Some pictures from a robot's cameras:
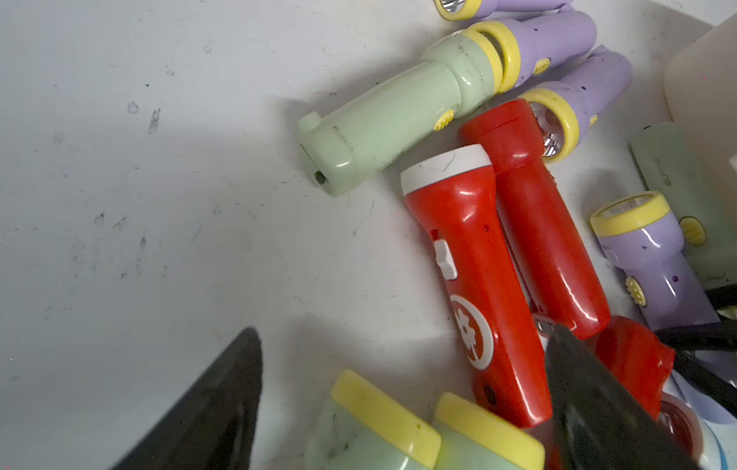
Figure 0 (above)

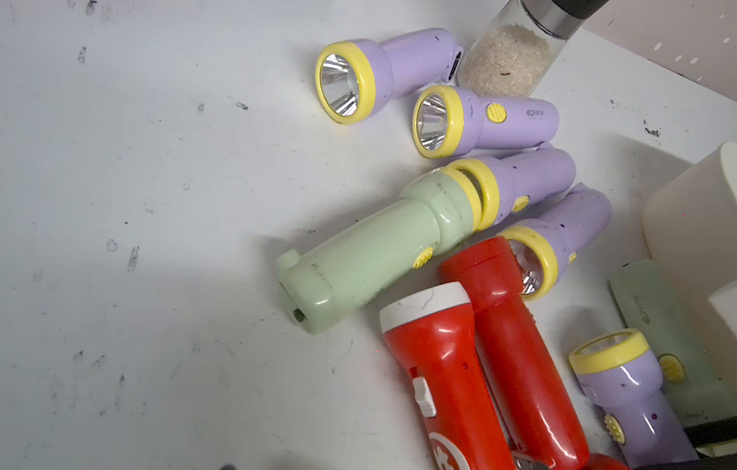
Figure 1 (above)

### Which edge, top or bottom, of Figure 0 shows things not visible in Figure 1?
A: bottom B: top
A: bottom

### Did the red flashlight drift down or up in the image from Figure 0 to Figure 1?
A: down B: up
A: down

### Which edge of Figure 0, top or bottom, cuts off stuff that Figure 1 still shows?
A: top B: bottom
A: top

